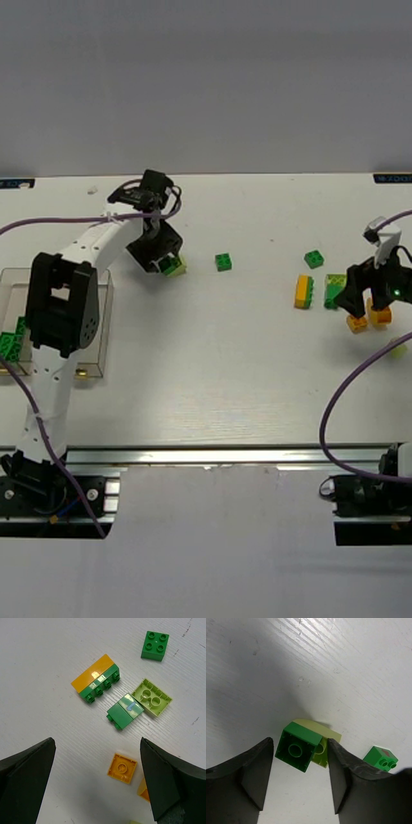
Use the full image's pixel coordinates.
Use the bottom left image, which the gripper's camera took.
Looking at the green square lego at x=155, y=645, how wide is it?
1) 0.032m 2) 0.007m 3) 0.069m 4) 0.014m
1
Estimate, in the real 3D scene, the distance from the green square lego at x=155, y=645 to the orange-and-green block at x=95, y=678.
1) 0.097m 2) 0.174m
1
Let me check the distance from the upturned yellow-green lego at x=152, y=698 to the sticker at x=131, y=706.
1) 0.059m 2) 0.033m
2
